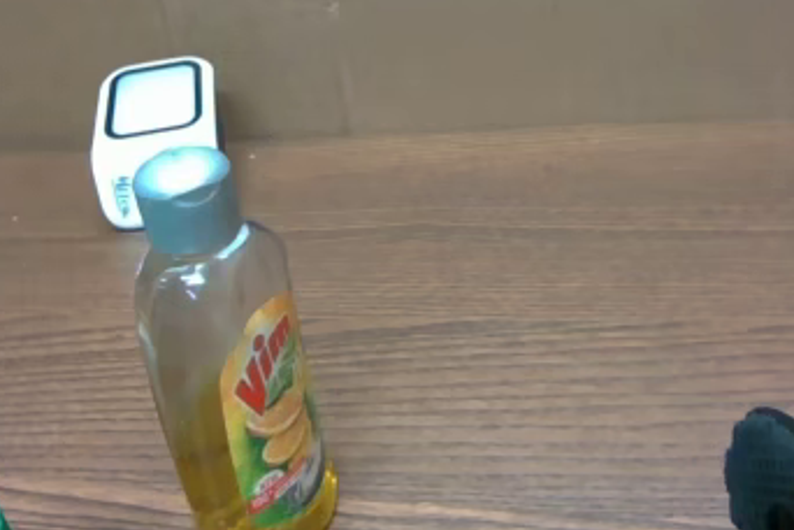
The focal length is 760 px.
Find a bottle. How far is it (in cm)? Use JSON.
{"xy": [214, 296], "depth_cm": 24.0}
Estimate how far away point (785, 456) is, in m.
0.083
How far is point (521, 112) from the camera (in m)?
0.621
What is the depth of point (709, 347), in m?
0.363
